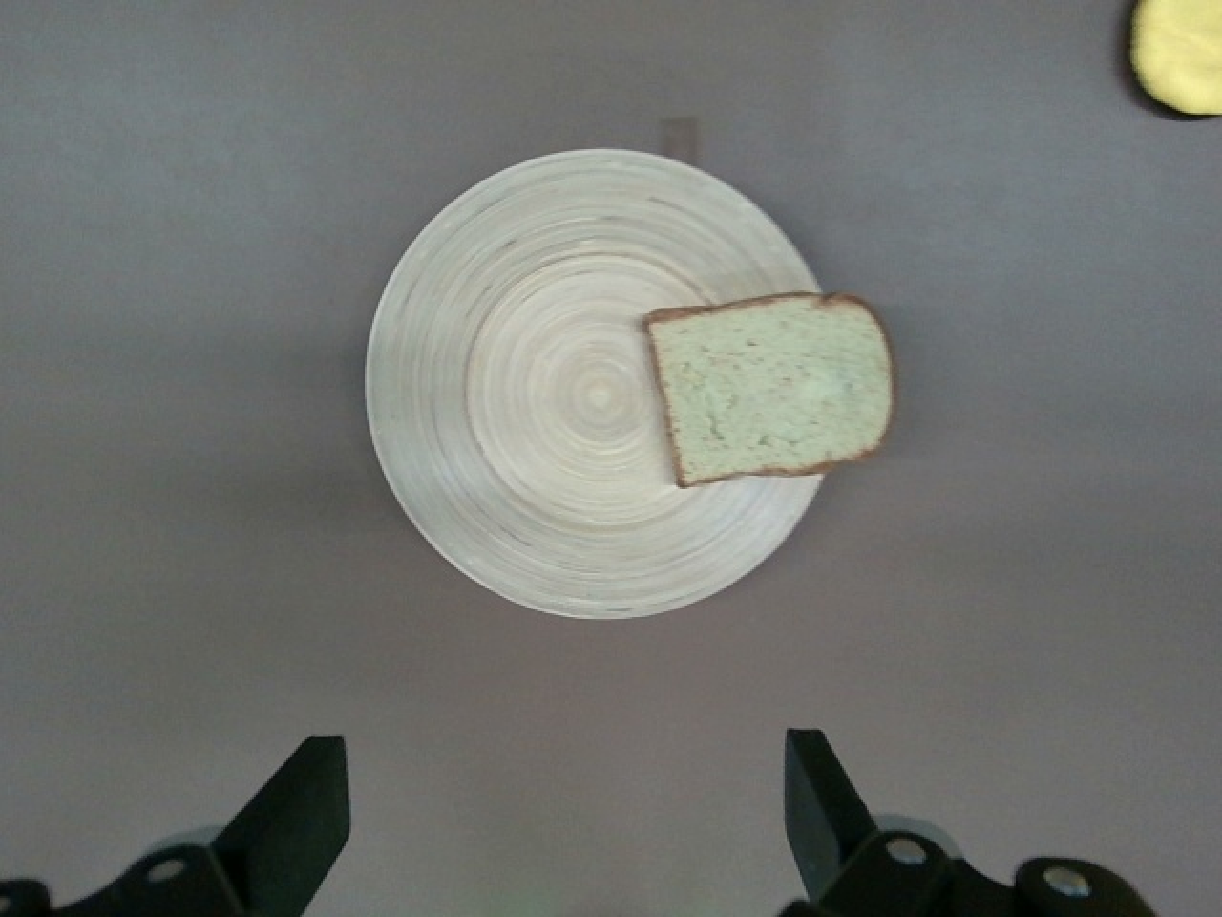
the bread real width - 0.139 m
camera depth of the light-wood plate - 0.500 m
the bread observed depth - 0.449 m
